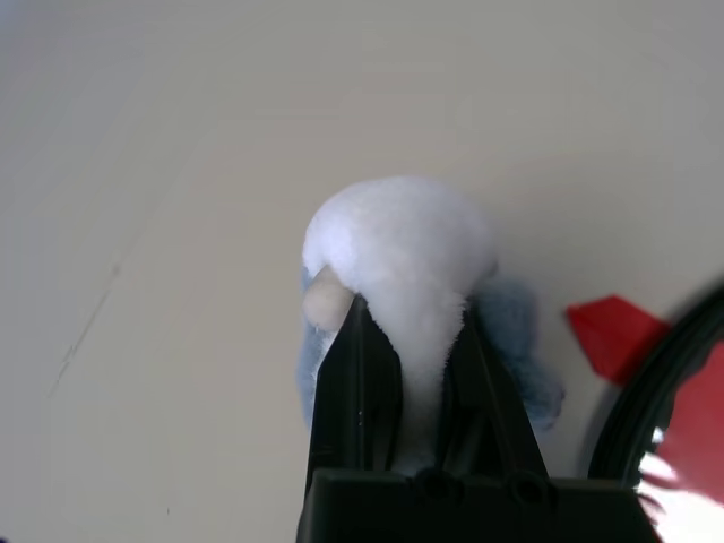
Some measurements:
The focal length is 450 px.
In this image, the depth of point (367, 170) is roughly 225 mm.
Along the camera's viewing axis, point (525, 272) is 181 mm out.
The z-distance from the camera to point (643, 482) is 146 mm.
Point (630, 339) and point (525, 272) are 45 mm apart.
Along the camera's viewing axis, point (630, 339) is 156 mm out.
